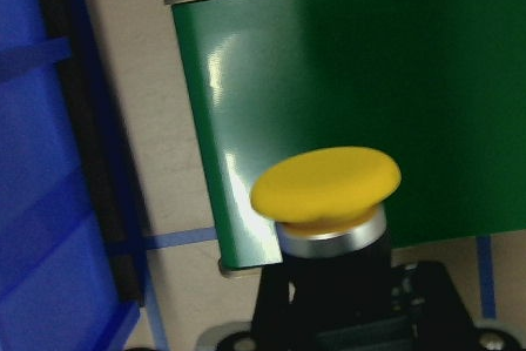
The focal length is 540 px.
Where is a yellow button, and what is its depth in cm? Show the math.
Position in the image: (324, 188)
Edges: (255, 208), (399, 167)
Apparent size = √((399 - 255)² + (208 - 167)²) = 150 px
Physical size ≈ 4.2 cm
Depth = focal length × physical size / apparent size = 540 × 4.2 / 150 = 15.1 cm
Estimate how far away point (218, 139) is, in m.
0.293
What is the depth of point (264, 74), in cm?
28.5
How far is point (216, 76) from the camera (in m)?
0.285
